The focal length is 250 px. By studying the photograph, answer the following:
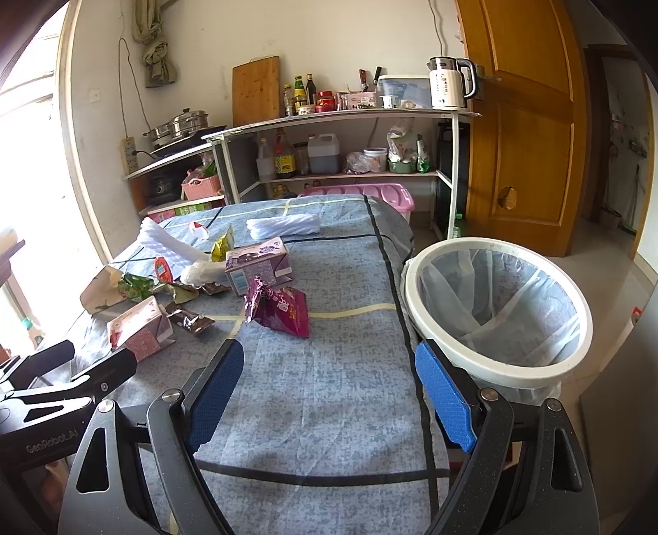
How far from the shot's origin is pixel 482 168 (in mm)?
948

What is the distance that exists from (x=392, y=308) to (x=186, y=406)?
0.197 metres

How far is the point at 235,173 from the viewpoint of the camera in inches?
42.12

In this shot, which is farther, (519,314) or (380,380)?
(519,314)

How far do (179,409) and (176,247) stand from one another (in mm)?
286

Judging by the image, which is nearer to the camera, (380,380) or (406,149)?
(380,380)

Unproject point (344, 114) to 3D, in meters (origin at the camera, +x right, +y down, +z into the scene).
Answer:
(0.069, -0.651, 0.865)

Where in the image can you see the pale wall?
(329, 37)

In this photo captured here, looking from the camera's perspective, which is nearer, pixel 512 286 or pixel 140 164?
pixel 512 286

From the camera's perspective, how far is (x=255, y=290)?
209mm

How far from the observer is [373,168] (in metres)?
1.178

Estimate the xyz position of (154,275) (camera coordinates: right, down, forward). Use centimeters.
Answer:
(-28.0, -0.2, 34.1)

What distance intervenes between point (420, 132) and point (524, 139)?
0.573 meters

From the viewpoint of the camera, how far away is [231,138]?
1.007 m

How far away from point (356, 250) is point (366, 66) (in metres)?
1.307

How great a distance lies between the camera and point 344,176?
121.2 centimetres

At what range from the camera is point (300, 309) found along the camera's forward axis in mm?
220

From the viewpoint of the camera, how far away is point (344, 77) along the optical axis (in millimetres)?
1055
